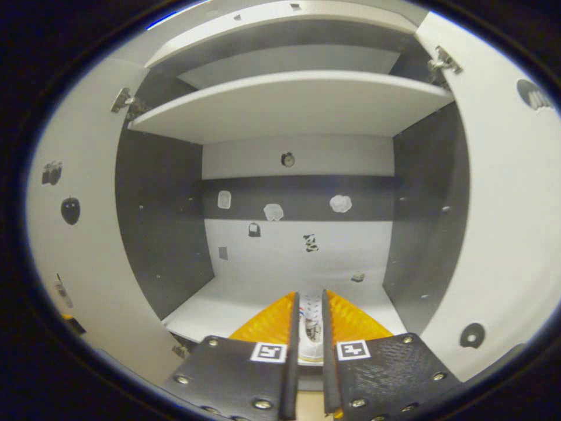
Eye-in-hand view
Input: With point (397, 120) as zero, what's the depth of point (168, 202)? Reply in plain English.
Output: The front-to-back separation from point (397, 120) back to point (168, 202) is 11.3 centimeters.
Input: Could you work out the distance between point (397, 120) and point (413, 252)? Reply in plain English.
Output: The real-world distance between point (397, 120) and point (413, 252) is approximately 26.7 centimeters.
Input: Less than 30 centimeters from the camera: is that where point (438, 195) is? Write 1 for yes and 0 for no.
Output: 1
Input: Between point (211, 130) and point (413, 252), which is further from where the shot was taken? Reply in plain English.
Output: In this photo, of point (413, 252) and point (211, 130), the more distant one is point (211, 130).
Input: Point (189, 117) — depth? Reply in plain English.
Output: The estimated depth of point (189, 117) from the camera is 24.9 centimeters.
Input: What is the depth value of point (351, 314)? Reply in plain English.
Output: The range from the camera to point (351, 314) is 9.7 centimeters.
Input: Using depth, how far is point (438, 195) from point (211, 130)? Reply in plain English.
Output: The straight-line distance between point (438, 195) and point (211, 130) is 41.9 centimeters.
